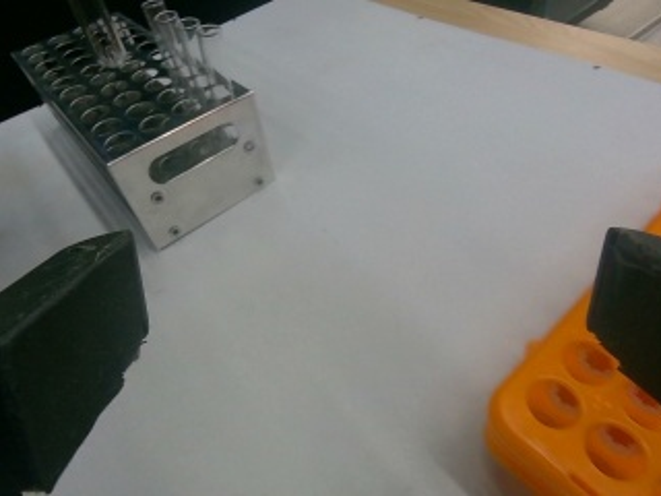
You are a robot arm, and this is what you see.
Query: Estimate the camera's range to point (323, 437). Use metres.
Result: 0.21 metres
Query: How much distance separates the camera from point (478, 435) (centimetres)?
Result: 20 centimetres
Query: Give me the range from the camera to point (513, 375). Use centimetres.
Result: 17 centimetres
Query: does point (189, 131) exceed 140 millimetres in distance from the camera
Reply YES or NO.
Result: YES
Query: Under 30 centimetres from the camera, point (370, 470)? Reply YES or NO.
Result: YES
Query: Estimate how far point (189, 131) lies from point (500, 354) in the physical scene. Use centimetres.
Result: 22 centimetres
